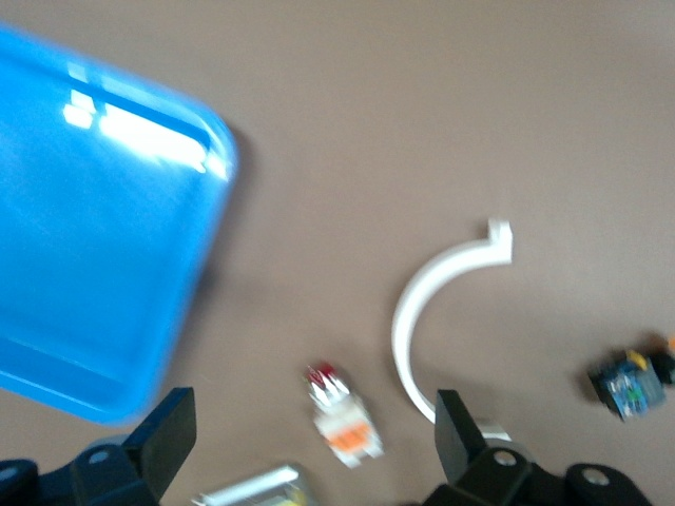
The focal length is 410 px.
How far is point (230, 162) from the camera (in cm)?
30.3
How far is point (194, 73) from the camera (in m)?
0.323
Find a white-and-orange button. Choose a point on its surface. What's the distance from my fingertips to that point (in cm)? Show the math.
Where the fingertips would meet: pixel (315, 412), depth ≈ 16.4 cm
White-and-orange button: pixel (343, 416), depth ≈ 32.1 cm
Ahead = object depth - fingertip depth = 32.1 - 16.4 = 15.7 cm
Right of the fingertips ≈ 1.2 cm
Down from the fingertips ≈ 6.3 cm
Total distance = sqrt(ahead^2 + right^2 + down^2) = sqrt(15.7^2 + 1.2^2 + 6.3^2) = 17.0 cm
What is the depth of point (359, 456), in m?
0.334
